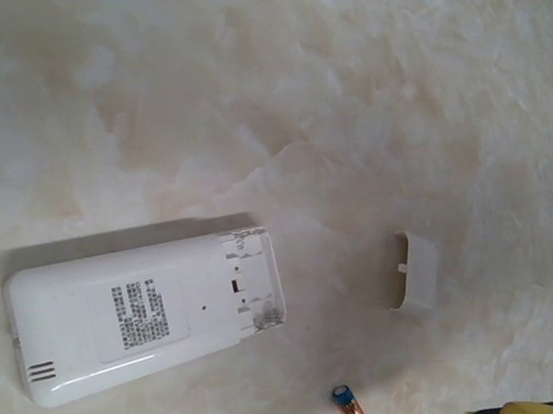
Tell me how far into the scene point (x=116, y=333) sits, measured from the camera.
Approx. 19.3cm.
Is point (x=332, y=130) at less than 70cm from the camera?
Yes.
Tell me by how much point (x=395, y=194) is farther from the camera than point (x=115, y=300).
Approx. 15.3cm.
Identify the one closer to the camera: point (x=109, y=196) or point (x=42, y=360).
Point (x=42, y=360).
